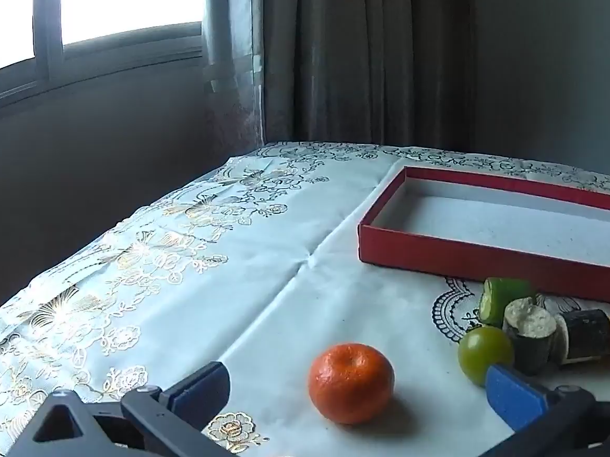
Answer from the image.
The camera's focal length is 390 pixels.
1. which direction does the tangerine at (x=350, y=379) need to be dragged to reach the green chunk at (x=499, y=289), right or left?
right
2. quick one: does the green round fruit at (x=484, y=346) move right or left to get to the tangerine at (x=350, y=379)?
left
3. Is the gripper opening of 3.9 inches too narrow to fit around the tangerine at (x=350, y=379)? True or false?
false
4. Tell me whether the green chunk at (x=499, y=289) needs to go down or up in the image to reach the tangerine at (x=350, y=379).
down
